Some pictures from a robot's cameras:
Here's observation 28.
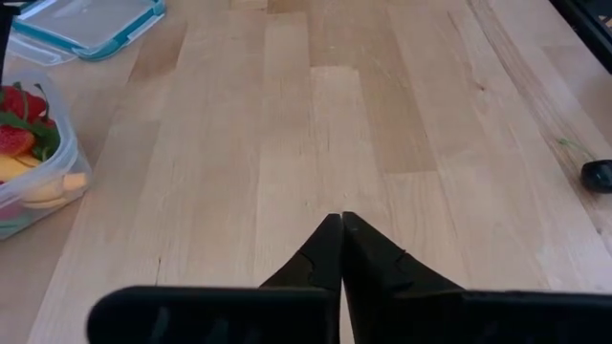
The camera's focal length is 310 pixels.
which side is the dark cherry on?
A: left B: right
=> B
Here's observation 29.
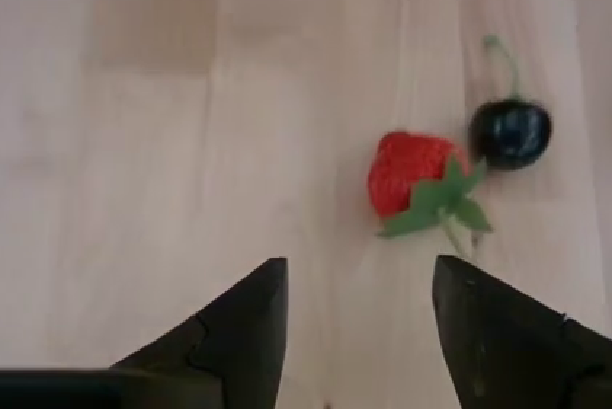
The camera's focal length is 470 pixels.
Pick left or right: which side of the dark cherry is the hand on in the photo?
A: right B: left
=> B
